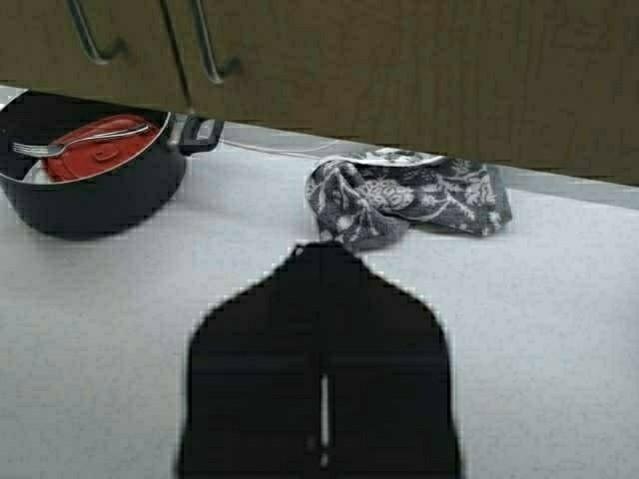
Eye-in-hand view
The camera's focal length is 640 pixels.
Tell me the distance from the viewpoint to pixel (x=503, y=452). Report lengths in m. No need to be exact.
Seen from the camera, pixel (x=503, y=452) lies at a depth of 0.56 meters.
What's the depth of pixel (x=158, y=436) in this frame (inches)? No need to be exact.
The camera is separated from pixel (x=158, y=436) by 23 inches.
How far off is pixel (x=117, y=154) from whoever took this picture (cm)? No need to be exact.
The distance from the camera to pixel (x=117, y=154) is 77 centimeters.
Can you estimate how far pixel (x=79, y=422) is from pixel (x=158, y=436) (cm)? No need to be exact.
A string stretched from pixel (x=158, y=436) to pixel (x=79, y=422) would measure 8 centimeters.
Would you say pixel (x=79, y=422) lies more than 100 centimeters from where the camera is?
no
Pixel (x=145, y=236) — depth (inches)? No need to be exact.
From the viewpoint of this photo, pixel (x=145, y=236) is 30 inches away.
